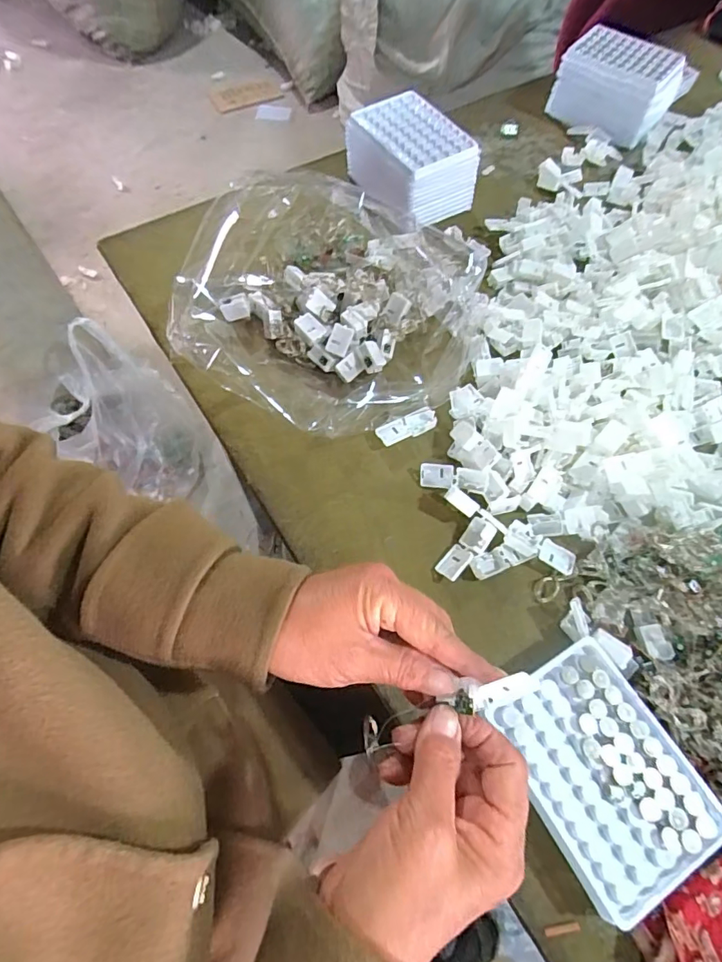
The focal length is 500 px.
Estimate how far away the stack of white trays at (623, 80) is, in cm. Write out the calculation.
Edge pixels: (563, 56), (676, 99)
True size ≈ 15.1 cm
Size in pixels = √((676 - 563)² + (99 - 56)²) = 121 px
Distance from the camera = focal length × true size / size in pixels = 500 × 15.1 / 121 = 62.4 cm
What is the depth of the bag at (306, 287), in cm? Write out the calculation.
Edge pixels: (192, 240), (469, 367)
True size ≈ 28.2 cm
Size in pixels = √((469 - 192)² + (367 - 240)²) = 305 px
Distance from the camera = focal length × true size / size in pixels = 500 × 28.2 / 305 = 46.2 cm
